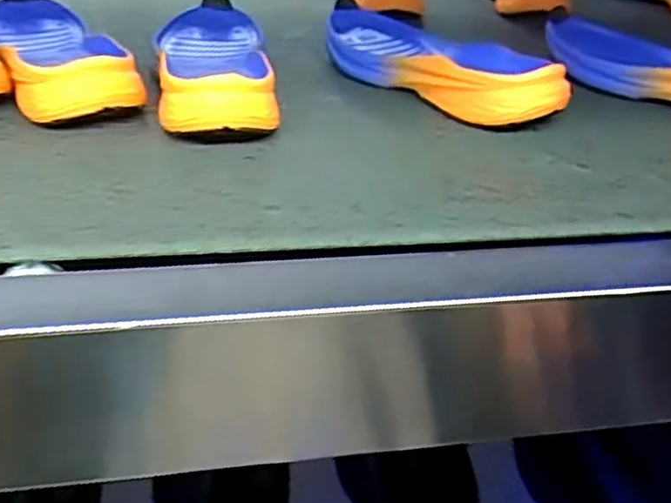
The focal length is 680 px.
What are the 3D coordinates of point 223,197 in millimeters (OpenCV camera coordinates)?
(-63, -31, 381)

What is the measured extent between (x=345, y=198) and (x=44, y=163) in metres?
0.183

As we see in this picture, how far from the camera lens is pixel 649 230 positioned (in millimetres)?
378

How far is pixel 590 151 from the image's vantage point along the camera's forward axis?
465 millimetres

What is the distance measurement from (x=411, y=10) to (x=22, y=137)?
17.67 inches

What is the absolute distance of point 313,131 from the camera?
0.470 meters

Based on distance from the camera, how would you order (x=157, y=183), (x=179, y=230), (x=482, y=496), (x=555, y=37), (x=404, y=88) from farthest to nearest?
1. (x=482, y=496)
2. (x=555, y=37)
3. (x=404, y=88)
4. (x=157, y=183)
5. (x=179, y=230)

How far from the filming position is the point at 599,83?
23.49 inches

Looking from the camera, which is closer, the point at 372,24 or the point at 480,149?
the point at 480,149

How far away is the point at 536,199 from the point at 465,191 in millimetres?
41

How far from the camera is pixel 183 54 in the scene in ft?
1.796

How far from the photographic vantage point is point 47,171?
40.0 centimetres

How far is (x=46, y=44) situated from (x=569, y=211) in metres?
0.435

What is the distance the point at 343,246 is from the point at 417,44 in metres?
0.318

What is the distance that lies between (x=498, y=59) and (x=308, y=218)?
0.271 metres

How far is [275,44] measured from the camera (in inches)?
25.38

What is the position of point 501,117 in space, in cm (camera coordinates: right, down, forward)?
(11.5, -9.4, 47.4)

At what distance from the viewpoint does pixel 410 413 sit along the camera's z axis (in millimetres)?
783

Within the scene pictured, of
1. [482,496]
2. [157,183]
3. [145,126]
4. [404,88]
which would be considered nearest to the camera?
[157,183]

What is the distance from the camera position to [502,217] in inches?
14.75

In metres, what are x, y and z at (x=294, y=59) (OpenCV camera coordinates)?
(-0.037, -0.172, 0.609)

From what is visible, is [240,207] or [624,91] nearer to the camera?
[240,207]
